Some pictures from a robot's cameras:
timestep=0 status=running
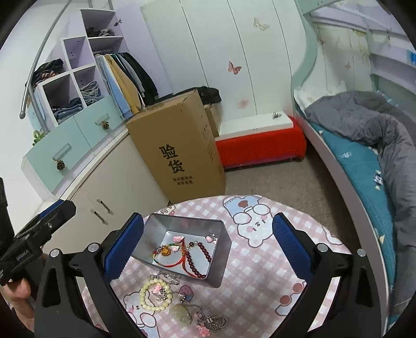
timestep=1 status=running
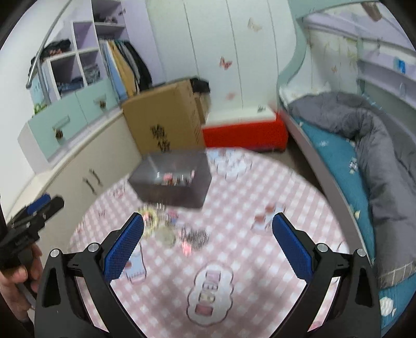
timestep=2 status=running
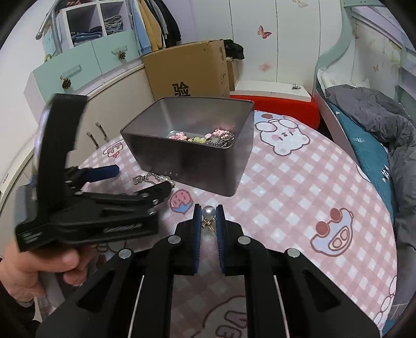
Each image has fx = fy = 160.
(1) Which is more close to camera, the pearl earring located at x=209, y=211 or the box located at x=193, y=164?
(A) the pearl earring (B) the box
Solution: A
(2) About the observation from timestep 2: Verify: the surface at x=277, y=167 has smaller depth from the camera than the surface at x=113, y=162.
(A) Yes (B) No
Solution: A
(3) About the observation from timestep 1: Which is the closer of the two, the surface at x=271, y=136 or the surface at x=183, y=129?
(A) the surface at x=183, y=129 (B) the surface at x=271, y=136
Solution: A
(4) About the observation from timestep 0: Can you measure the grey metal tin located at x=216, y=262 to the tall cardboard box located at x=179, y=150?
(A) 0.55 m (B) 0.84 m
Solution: B
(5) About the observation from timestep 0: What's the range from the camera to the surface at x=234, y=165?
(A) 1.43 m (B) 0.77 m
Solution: A
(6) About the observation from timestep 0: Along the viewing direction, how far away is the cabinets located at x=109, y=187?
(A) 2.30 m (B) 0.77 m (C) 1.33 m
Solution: B
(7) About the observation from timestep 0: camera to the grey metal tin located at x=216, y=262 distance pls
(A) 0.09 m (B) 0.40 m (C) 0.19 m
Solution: C
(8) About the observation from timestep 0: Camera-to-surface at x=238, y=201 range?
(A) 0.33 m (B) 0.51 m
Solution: A
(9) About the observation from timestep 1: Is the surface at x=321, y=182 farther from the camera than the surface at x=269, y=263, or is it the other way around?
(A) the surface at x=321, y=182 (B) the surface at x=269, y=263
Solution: A
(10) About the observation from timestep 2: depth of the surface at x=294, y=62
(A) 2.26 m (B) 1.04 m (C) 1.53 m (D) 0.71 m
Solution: B
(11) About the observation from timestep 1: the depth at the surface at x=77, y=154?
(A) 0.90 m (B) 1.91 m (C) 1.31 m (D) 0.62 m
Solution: D
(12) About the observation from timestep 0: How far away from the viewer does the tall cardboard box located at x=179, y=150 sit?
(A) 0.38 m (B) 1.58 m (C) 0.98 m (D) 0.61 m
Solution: C
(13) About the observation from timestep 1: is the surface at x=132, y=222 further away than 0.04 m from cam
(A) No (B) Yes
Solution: B
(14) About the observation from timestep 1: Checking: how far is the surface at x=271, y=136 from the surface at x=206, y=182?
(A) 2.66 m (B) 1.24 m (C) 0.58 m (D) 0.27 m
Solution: B
